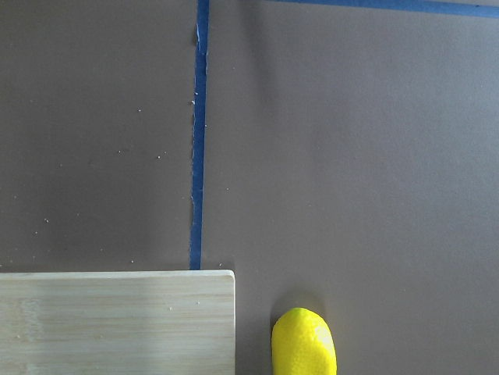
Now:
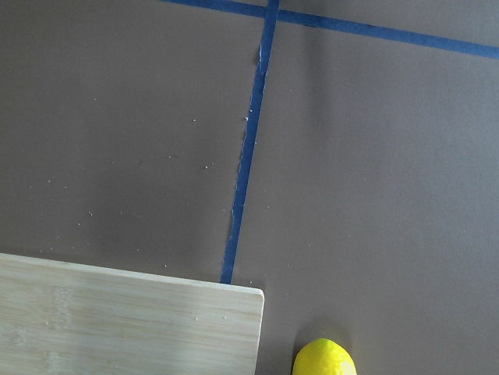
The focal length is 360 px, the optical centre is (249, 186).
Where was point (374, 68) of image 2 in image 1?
[314, 35]
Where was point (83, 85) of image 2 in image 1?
[16, 88]
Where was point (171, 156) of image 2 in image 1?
[120, 150]
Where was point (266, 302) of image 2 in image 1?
[237, 282]
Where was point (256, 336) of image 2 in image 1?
[232, 315]
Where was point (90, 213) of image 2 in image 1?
[46, 220]
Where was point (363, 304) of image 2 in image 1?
[332, 269]
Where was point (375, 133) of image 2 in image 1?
[323, 102]
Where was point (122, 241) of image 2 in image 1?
[84, 243]
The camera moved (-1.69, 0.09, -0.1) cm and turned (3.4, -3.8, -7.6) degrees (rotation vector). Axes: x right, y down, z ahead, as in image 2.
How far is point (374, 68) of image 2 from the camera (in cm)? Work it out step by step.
Match in image 1: (314, 35)
Lens distortion: small
With the camera's turn undone = (314, 35) rotated by (-3.4, 3.8, 7.6) degrees = (355, 69)
Disparity in x = 355 − 374 = -19 px
Pixels from centre = 355 − 249 = 106 px
Depth = (focal length × move right − pixels from centre × move ahead) ÷ disparity = (360 × (-1.69) − 106 × (-0.1)) ÷ (-19) = (-608.4 − (-10.6)) ÷ (-19) = -597.8 ÷ (-19) = 31.5 cm
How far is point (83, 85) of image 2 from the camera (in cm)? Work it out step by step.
Match in image 1: (16, 88)
Lens distortion: small
With the camera's turn undone = (16, 88) rotated by (-3.4, 3.8, 7.6) degrees = (64, 87)
Disparity in x = 64 − 83 = -19 px
Pixels from centre = 64 − 249 = -185 px
Depth = (focal length × move right − pixels from centre × move ahead) ÷ disparity = (360 × (-1.69) − (-185) × (-0.1)) ÷ (-19) = (-608.4 − 18.5) ÷ (-19) = -626.9 ÷ (-19) = 33.0 cm
